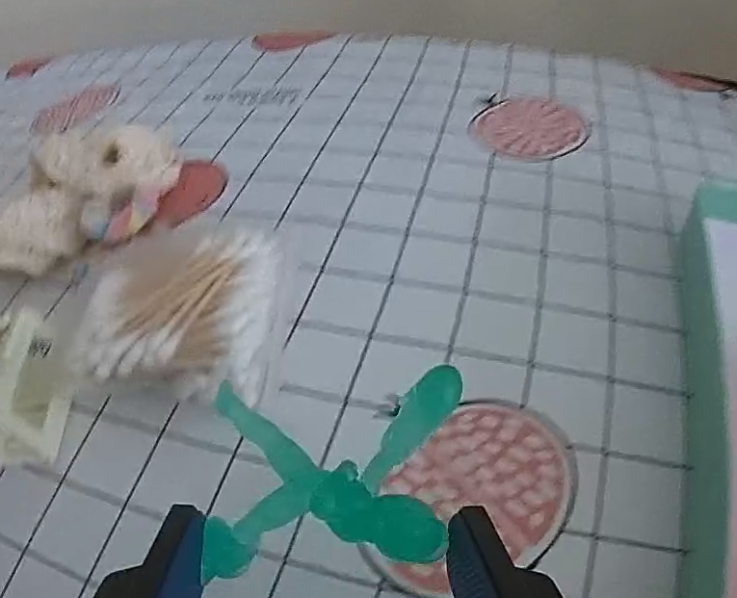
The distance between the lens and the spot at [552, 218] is 254 mm.
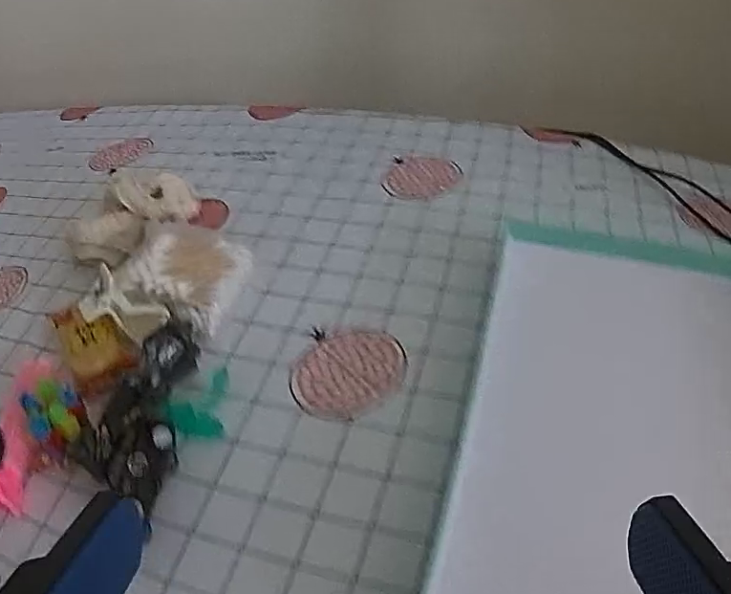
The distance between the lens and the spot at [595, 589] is 235 mm.
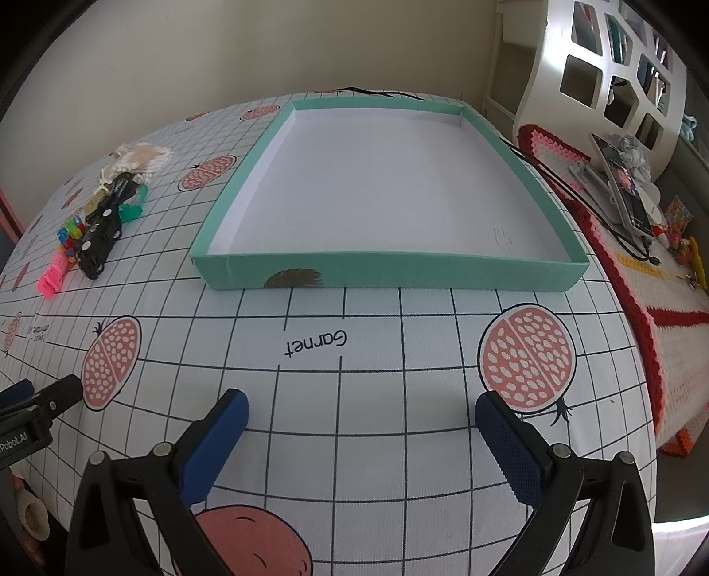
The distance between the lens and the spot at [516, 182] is 189 mm.
